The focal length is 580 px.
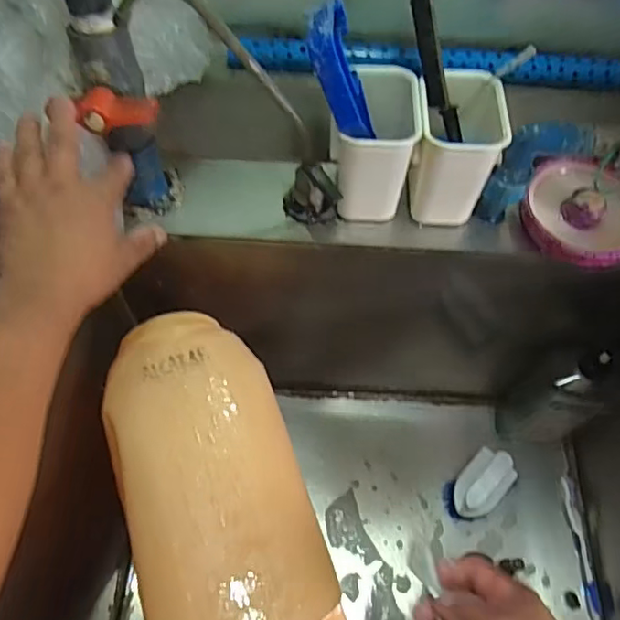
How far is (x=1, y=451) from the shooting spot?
0.294 m

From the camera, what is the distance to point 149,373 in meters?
0.542

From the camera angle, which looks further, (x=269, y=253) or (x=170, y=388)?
(x=269, y=253)

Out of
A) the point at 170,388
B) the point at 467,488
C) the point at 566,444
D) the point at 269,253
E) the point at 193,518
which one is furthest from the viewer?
the point at 566,444

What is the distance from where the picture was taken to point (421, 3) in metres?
0.474

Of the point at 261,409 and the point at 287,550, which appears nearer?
the point at 287,550

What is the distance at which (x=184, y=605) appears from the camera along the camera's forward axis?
45.1 centimetres

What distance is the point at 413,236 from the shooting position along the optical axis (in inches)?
22.91

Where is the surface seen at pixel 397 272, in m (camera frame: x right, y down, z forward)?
(0.131, -0.056, 0.879)

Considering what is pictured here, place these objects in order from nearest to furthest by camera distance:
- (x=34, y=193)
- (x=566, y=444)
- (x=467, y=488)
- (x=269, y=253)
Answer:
1. (x=34, y=193)
2. (x=269, y=253)
3. (x=467, y=488)
4. (x=566, y=444)

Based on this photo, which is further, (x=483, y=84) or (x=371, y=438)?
(x=371, y=438)

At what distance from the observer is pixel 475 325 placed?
2.894 feet

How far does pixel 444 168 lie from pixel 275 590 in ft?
1.221

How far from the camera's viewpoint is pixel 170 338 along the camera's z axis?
565 millimetres

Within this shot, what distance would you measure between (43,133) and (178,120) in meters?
0.177

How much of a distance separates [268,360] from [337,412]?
0.420ft

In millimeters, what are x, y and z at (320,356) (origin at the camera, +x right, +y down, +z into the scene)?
(16, 69, 876)

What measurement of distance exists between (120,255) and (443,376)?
1.917 ft

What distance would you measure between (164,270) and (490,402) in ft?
1.690

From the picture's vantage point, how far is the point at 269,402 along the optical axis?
56.7cm

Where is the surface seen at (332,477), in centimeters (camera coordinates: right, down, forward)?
(3.1, 23.5, 82.0)

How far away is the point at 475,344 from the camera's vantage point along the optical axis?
0.888 metres

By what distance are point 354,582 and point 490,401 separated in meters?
0.319
